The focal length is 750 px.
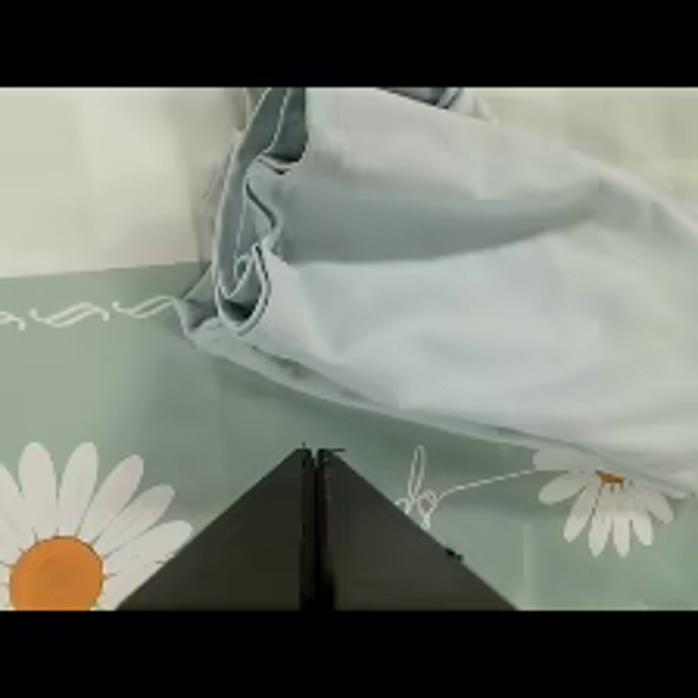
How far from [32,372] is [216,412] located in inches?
3.26

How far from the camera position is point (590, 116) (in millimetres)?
450

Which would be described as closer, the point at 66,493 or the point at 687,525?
the point at 66,493

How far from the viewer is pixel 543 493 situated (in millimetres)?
424

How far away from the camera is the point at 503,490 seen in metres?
0.41

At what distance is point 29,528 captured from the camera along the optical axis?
316 mm

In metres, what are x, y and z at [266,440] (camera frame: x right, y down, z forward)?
(-0.028, 0.038, 0.360)

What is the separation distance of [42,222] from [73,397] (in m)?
0.08

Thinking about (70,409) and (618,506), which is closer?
(70,409)

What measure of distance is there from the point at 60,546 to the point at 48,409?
59 mm

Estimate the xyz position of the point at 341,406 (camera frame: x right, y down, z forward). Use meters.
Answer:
(0.008, 0.023, 0.377)

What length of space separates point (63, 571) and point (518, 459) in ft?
0.80

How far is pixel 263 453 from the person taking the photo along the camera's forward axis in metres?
0.36

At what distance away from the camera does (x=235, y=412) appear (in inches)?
13.96

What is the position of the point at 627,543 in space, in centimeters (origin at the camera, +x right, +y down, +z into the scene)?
(18.1, 10.9, 44.7)

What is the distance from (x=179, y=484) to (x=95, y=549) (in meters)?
0.04

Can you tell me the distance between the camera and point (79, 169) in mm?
333

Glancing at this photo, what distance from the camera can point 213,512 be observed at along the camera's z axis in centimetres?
34.7

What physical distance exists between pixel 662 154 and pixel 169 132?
1.020ft

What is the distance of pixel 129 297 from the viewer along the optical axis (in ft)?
1.11
